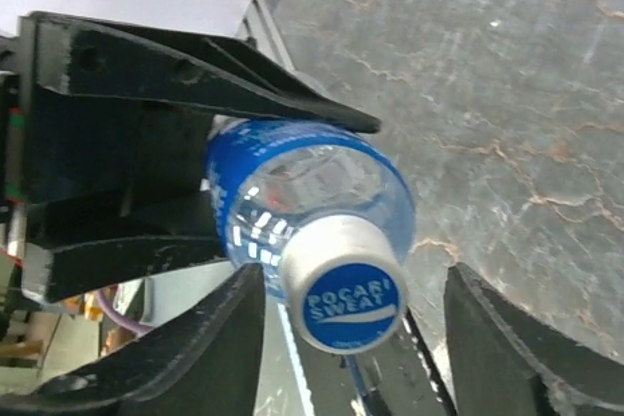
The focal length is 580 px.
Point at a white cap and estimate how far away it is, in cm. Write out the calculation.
Location: (341, 271)
Edge pixels: (317, 219), (369, 348)
Size in the image = √((369 − 317)² + (348 − 219)²) = 139 px
Physical size ≈ 3.6 cm
Depth = focal length × physical size / size in the image = 580 × 3.6 / 139 = 15.0 cm
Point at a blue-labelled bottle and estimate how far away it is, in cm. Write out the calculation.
Location: (314, 204)
Edge pixels: (223, 237), (412, 237)
Size in the image = 412 − 223 = 189 px
Physical size ≈ 5.8 cm
Depth = focal length × physical size / size in the image = 580 × 5.8 / 189 = 17.8 cm
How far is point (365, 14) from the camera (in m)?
0.50
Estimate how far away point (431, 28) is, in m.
0.41
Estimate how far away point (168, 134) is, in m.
0.20
